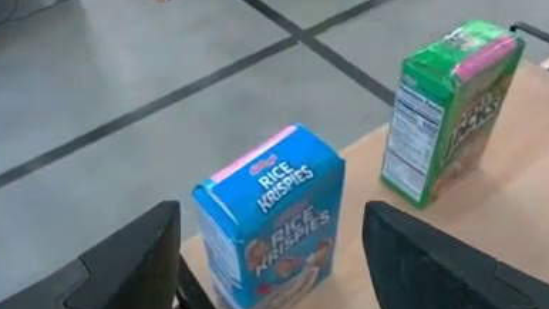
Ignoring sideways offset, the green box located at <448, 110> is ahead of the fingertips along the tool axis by 0.173 meters.
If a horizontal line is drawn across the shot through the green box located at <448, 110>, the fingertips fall below it.
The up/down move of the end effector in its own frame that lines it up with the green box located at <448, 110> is 0.021 meters down.
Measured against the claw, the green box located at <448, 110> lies right.
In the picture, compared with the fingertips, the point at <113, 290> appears lower.
